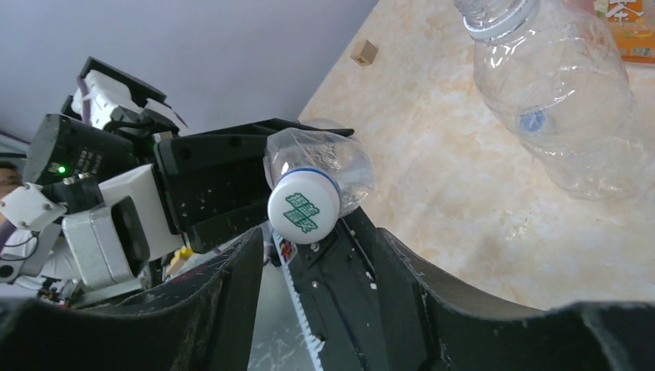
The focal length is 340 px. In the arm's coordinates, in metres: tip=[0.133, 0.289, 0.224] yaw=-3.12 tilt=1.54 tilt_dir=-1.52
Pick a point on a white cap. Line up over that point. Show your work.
White cap: at (303, 201)
Going straight down, the gripper lands at: (318, 233)
Gap right in the image ≈ 0.010 m (measured in the arm's xy plane; from this camera angle, the point appears left of the landing spot)
Gap up in the image ≈ 0.005 m
Image right, in the arm's axes = (cos(yaw), sin(yaw)) = (cos(-3.12), sin(-3.12)) = (-1.000, -0.022)
Image up, in the arm's axes = (-sin(yaw), cos(yaw)) = (0.022, -1.000)
Move = gap right × image right + gap up × image up = 0.010 × (-1.000, -0.022) + 0.005 × (0.022, -1.000) = (-0.010, -0.005) m
Goal = tip + move = (0.133, 0.289) + (-0.010, -0.005) = (0.123, 0.284) m
Distance to move = √((-0.010)² + (-0.005)²) = 0.011 m
Lined up already (within 0.02 m)? 0.011 < 0.02, so yes
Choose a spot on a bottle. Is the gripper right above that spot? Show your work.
Bottle: at (551, 76)
Going straight down, the gripper lands at: (318, 233)
Gap right in the image ≈ 0.104 m
Gap up in the image ≈ 0.064 m
Image right, in the arm's axes = (cos(yaw), sin(yaw)) = (cos(-3.12), sin(-3.12)) = (-1.000, -0.022)
Image up, in the arm's axes = (-sin(yaw), cos(yaw)) = (0.022, -1.000)
Move = gap right × image right + gap up × image up = 0.104 × (-1.000, -0.022) + 0.064 × (0.022, -1.000) = (-0.103, -0.066) m
Goal = tip + move = (0.133, 0.289) + (-0.103, -0.066) = (0.030, 0.223) m
Distance to move = √((-0.103)² + (-0.066)²) = 0.122 m
Lined up (within 0.02 m)? 0.122 ≥ 0.02, so no
